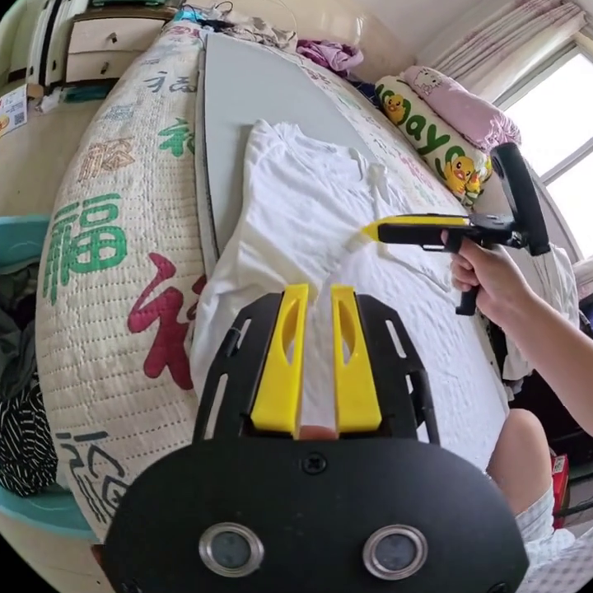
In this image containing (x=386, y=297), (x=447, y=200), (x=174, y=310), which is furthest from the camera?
(x=447, y=200)

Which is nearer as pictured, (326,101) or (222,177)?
(222,177)

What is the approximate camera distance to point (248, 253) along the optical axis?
0.878ft

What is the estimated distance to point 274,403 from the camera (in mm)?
69

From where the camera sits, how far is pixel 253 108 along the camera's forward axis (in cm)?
43.9

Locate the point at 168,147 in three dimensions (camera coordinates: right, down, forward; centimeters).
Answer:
(-22.2, -24.2, 30.7)

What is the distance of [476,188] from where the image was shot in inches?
52.55

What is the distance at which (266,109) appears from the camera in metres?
0.47

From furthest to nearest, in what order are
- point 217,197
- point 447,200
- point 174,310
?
point 447,200, point 217,197, point 174,310

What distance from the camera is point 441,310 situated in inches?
17.54

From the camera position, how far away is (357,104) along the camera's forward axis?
3.837ft

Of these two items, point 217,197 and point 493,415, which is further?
point 493,415

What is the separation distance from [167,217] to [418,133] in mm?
1892

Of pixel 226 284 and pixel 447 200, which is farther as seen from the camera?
pixel 447 200

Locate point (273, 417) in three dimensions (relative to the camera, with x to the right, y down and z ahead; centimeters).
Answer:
(-0.8, 3.6, 6.5)

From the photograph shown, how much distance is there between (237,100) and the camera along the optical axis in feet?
1.40

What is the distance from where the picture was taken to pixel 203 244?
265 mm

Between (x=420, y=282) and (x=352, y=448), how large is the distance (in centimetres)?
47.3

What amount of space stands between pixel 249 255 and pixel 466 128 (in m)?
1.82

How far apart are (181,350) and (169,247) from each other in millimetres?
121

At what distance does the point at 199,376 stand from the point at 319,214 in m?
0.30

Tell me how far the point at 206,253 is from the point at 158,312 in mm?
88

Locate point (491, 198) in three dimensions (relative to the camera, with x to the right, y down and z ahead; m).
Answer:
(1.839, -0.912, 1.573)
